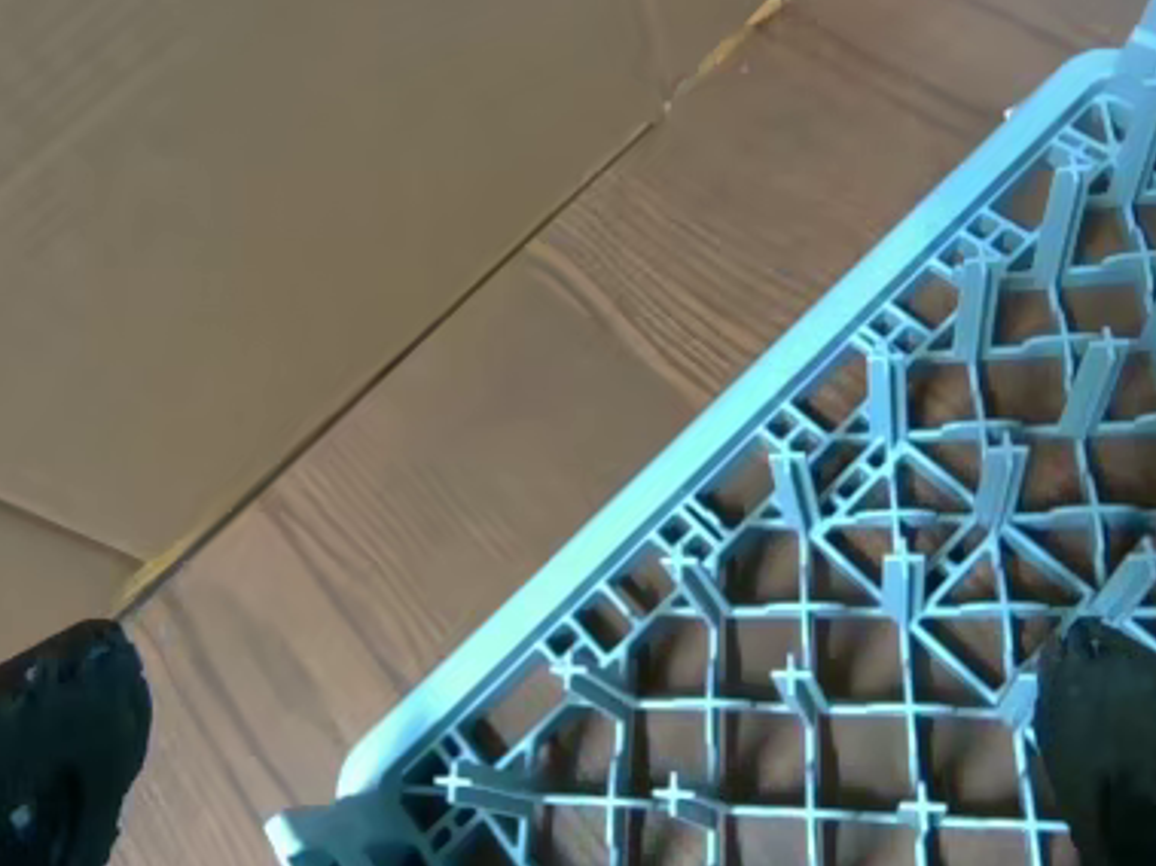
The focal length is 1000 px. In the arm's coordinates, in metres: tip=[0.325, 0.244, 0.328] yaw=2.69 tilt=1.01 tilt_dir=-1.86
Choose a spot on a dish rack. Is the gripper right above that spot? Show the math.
Dish rack: at (1066, 513)
Going straight down, the gripper lands at: (795, 855)
Gap right in the picture ≈ 0.119 m
Gap up in the picture ≈ 0.120 m
Picture right, in the arm's axes = (cos(yaw), sin(yaw)) = (cos(2.69), sin(2.69)) = (-0.900, 0.436)
Picture up, in the arm's axes = (-sin(yaw), cos(yaw)) = (-0.436, -0.900)
Move = gap right * picture right + gap up * picture up = 0.119 * (-0.900, 0.436) + 0.120 * (-0.436, -0.900) = (-0.159, -0.056) m
Goal = tip + move = (0.325, 0.244) + (-0.159, -0.056) = (0.166, 0.188) m
Length of the move = sqrt((-0.159)^2 + (-0.056)^2) = 0.169 m
Lined up (within 0.02 m)? 0.169 >= 0.02, so no
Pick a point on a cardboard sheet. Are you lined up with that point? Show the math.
Cardboard sheet: at (59, 150)
Going straight down, the gripper lands at: (795, 855)
Gap right in the picture ≈ -0.223 m
Gap up in the picture ≈ 0.214 m
Picture right, in the arm's axes = (cos(yaw), sin(yaw)) = (cos(2.69), sin(2.69)) = (-0.900, 0.436)
Picture up, in the arm's axes = (-sin(yaw), cos(yaw)) = (-0.436, -0.900)
Move = gap right * picture right + gap up * picture up = -0.223 * (-0.900, 0.436) + 0.214 * (-0.436, -0.900) = (0.107, -0.290) m
Goal = tip + move = (0.325, 0.244) + (0.107, -0.290) = (0.432, -0.046) m
Length of the move = sqrt(0.107^2 + (-0.290)^2) = 0.309 m
Lined up (within 0.02 m)? 0.309 >= 0.02, so no
